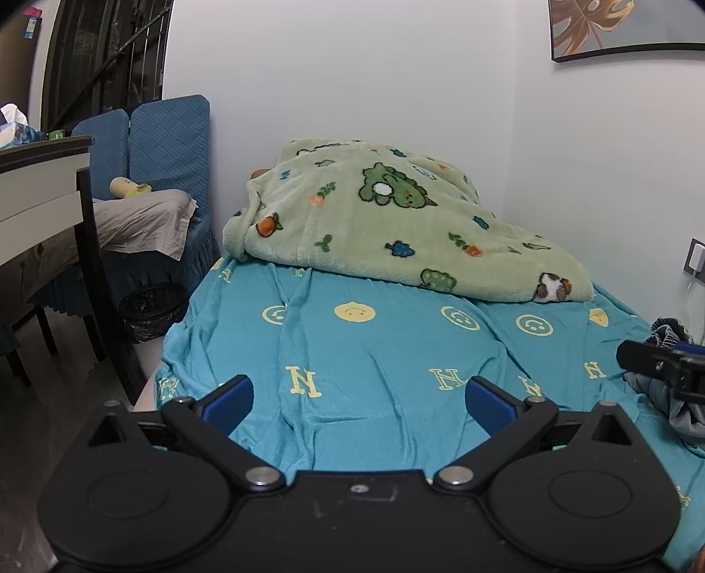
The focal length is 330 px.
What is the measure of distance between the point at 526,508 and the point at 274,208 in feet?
2.40

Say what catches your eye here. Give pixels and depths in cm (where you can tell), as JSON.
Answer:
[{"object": "teal sheet", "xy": [366, 353], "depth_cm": 43.8}, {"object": "pale desk", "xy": [40, 185]}]

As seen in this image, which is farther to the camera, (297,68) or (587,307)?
(297,68)

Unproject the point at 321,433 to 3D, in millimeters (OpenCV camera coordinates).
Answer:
(-39, 133, 313)

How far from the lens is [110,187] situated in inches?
34.40

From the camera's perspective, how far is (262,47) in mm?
912

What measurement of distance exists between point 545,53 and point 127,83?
174.7cm

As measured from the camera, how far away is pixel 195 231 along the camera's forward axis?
0.91 m

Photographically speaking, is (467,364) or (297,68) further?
(297,68)

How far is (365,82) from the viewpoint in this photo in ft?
3.37

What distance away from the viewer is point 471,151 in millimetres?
1192

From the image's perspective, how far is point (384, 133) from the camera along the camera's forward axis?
112.5 cm

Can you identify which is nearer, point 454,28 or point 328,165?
point 328,165

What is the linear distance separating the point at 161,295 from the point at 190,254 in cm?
15.5

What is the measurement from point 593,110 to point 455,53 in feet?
2.01

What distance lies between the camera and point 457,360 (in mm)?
436

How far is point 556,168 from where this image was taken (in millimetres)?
929

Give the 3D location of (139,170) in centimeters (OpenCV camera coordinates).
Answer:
(-82.4, -49.2, 94.8)
